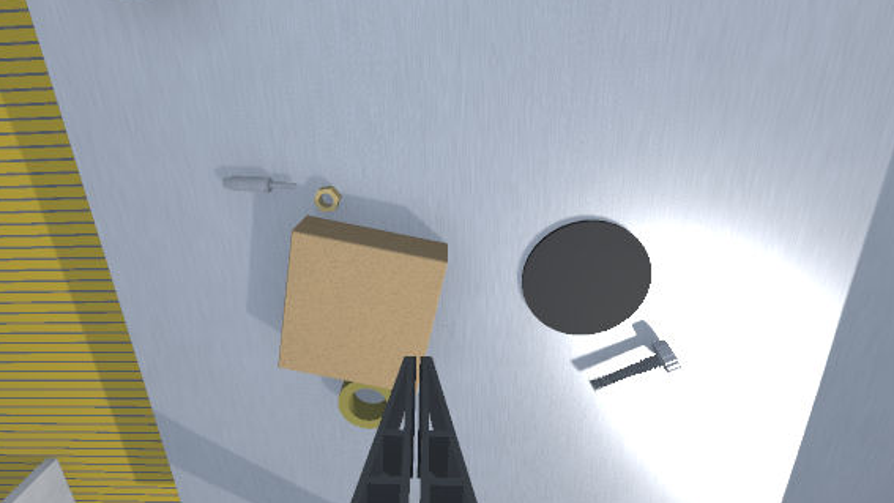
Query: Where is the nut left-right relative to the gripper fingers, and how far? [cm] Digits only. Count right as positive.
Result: -6.8
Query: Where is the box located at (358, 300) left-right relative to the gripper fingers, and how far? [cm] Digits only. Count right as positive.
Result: -4.4
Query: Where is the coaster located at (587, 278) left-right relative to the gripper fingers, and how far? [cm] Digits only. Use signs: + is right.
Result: 12.1
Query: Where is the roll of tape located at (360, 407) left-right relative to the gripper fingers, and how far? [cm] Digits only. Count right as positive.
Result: -5.2
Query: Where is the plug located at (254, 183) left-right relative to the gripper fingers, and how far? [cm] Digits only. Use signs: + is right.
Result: -11.6
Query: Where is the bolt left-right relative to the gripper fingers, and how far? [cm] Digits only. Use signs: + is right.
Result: 16.6
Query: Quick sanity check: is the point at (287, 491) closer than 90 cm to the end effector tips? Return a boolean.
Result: true
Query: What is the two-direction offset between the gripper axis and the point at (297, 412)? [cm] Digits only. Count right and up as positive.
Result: (-10.9, -20.8)
